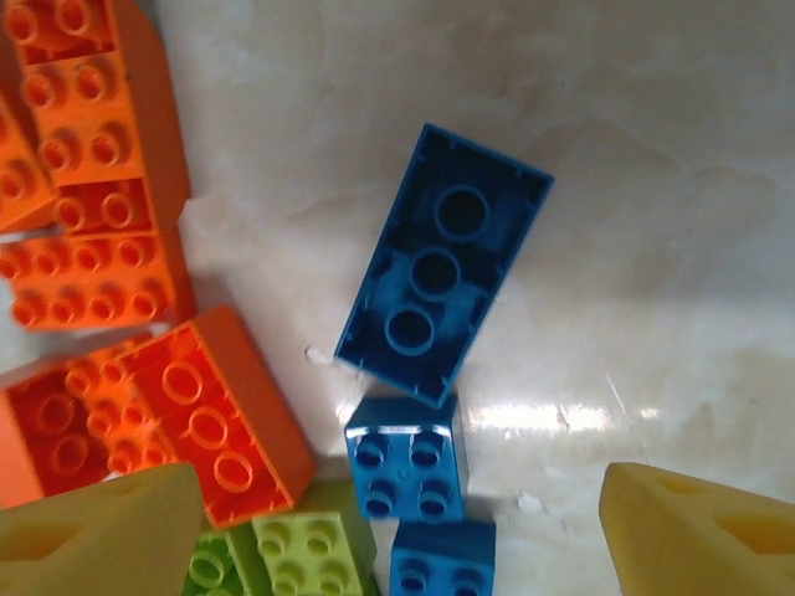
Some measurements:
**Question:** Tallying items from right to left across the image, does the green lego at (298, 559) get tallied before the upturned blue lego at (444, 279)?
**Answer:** no

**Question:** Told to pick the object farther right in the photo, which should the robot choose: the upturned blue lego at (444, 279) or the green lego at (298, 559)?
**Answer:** the upturned blue lego

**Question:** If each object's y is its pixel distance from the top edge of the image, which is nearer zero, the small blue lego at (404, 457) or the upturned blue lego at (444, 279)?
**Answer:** the upturned blue lego

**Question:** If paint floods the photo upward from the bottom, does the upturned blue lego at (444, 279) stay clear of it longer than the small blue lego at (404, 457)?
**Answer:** yes

